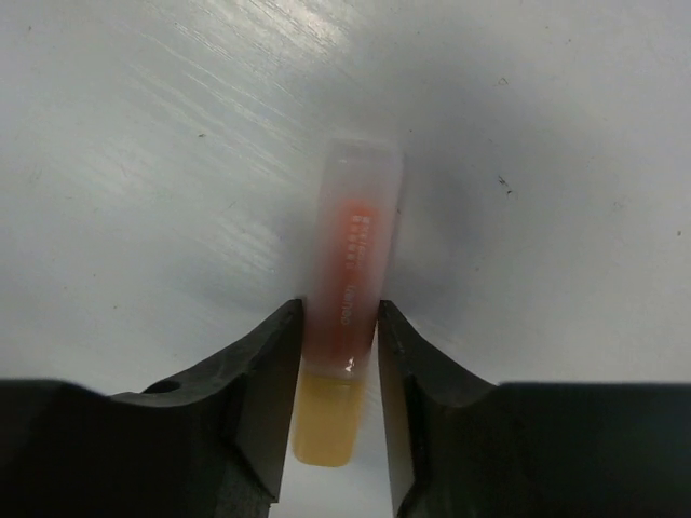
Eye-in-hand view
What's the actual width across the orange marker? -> Maybe 0.02 metres.
